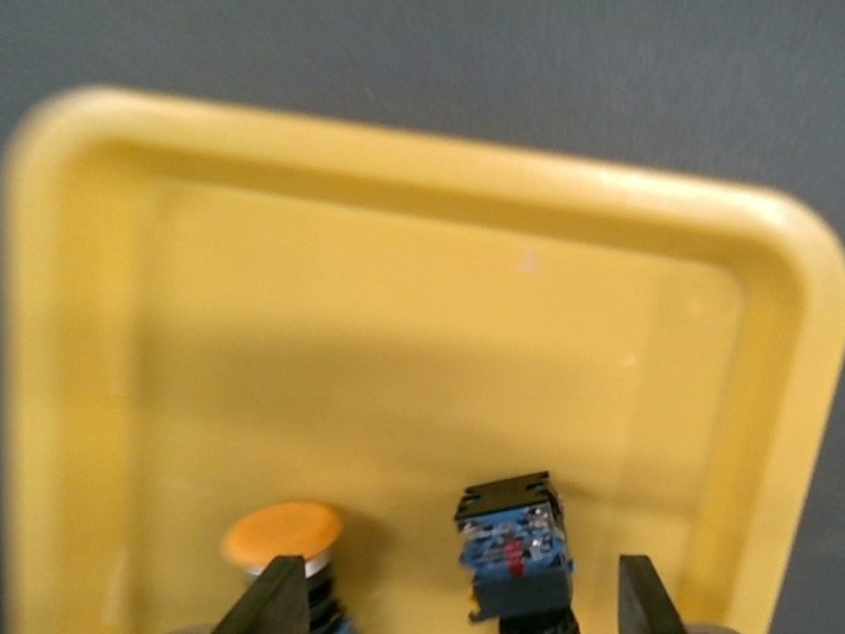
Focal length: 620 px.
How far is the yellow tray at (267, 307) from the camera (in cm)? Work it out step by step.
Actual span ≈ 26.6 cm
Edge pixels: (5, 383), (801, 504)
Apparent span = √((801 - 5)² + (504 - 383)²) = 805 px
Depth = focal length × actual span / apparent span = 620 × 26.6 / 805 = 20.5 cm
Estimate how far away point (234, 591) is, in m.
0.249
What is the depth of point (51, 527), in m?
0.219
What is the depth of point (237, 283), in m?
0.224
